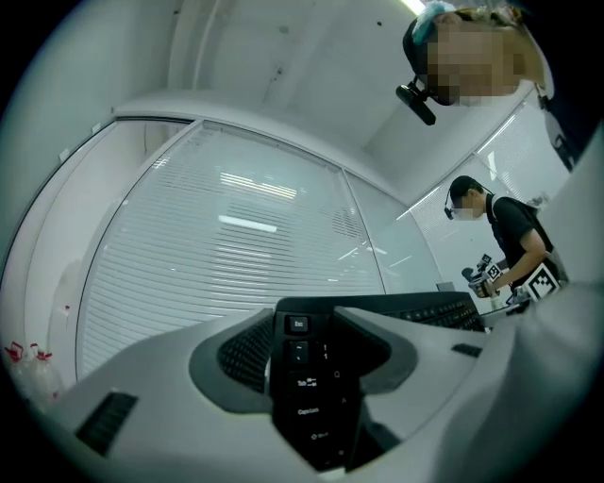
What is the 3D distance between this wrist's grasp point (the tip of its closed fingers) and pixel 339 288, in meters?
0.497

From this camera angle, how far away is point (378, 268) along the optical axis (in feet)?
2.414

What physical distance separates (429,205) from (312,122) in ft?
6.541

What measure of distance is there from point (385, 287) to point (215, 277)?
30.69 inches

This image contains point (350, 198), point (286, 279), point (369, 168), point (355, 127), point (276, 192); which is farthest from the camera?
point (355, 127)

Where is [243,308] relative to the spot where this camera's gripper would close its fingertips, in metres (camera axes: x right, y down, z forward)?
(-0.177, 0.144, 0.268)

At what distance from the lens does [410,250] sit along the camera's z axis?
1052 mm

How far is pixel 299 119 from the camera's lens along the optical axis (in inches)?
60.85

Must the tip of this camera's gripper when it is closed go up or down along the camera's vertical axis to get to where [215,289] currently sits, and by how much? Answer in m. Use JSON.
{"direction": "down", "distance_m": 0.088}

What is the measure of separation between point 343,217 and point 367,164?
1.379 meters

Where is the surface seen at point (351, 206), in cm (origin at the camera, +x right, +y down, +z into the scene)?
(35.5, -24.9, 96.5)

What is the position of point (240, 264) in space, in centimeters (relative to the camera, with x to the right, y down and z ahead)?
(-20.1, 7.8, 44.0)

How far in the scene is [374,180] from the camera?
4.725 ft

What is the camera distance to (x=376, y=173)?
5.440 feet

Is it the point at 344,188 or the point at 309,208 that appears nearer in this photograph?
the point at 309,208

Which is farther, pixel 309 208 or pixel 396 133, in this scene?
pixel 396 133

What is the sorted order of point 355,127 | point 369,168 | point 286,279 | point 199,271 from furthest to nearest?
point 355,127 > point 369,168 > point 286,279 > point 199,271

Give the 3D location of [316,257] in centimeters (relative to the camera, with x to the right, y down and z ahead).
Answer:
(6.3, 6.8, 59.5)

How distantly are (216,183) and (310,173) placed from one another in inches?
25.64

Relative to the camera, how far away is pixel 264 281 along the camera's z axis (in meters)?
0.448

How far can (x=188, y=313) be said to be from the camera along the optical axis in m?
0.300

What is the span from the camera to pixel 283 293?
454 millimetres

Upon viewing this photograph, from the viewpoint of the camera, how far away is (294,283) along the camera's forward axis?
0.492 metres

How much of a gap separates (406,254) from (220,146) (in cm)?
151.8

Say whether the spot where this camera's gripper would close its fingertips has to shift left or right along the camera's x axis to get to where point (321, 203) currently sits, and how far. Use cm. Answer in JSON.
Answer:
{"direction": "right", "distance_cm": 10.8}

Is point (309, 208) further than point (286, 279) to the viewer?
Yes

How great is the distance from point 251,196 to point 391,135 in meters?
2.539
